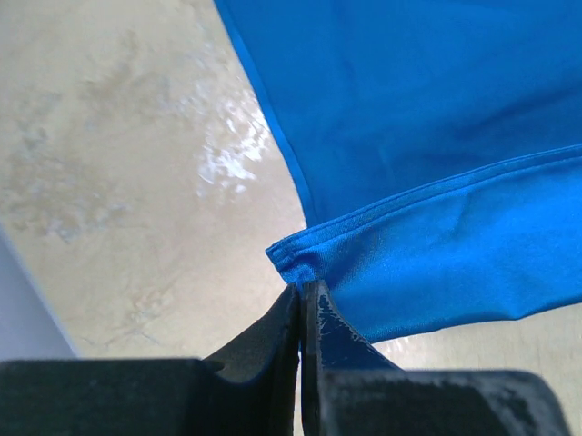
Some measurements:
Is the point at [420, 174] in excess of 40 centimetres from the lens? No.
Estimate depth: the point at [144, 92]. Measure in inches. 12.0 inches.
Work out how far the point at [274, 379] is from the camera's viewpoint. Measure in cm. 6.4 centimetres.
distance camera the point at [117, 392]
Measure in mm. 34 millimetres.
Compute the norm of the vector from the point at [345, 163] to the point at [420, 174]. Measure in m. 0.052 metres.
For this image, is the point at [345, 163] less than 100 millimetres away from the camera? No.
